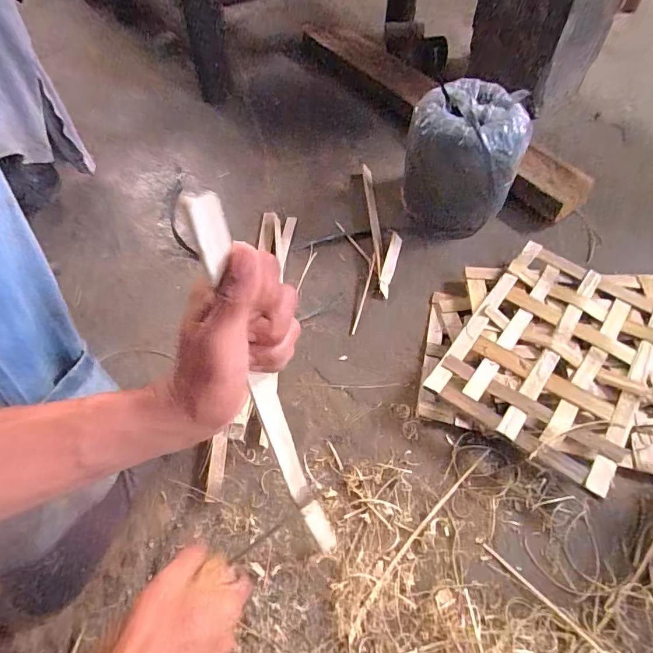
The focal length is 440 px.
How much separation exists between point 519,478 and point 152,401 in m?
0.46

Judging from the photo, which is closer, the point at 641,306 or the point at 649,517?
the point at 649,517

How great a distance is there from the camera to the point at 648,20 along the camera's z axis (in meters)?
1.26

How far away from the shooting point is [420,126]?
676 mm

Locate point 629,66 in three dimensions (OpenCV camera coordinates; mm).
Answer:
(914, -786, 1325)

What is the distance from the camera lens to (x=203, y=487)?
52.6 cm

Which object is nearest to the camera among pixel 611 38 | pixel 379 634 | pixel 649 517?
pixel 379 634

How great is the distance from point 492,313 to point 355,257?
0.795ft

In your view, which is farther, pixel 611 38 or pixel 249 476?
pixel 611 38

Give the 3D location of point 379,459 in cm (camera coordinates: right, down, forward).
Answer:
(6.6, 16.7, 55.2)

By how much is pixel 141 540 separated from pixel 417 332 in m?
0.45

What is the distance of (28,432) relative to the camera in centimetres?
23.0

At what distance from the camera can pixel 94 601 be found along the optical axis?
1.534ft

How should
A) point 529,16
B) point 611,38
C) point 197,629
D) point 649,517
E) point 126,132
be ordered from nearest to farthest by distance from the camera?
point 197,629 → point 649,517 → point 529,16 → point 126,132 → point 611,38

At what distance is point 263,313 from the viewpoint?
0.26 m

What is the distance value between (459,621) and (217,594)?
0.834 feet

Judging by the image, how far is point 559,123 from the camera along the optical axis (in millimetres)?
952

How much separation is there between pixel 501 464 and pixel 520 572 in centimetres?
11.6

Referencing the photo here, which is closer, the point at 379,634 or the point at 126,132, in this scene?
the point at 379,634

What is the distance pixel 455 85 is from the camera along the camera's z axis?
703 mm

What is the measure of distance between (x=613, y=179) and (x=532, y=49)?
30.6 cm

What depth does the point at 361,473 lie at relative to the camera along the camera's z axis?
0.54 meters

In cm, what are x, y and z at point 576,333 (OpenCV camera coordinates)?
(35.1, 0.9, 61.6)
